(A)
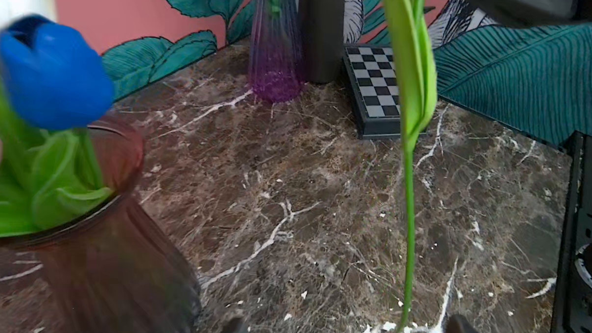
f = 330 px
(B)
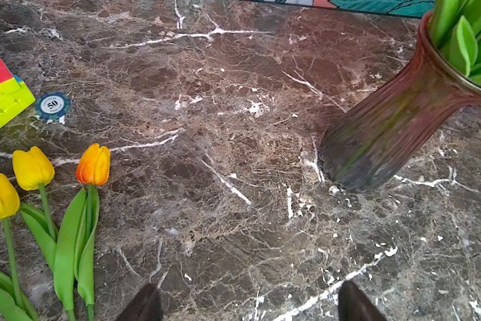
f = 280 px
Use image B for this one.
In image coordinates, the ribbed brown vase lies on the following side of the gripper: right.
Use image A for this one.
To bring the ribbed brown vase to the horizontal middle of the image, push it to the right.
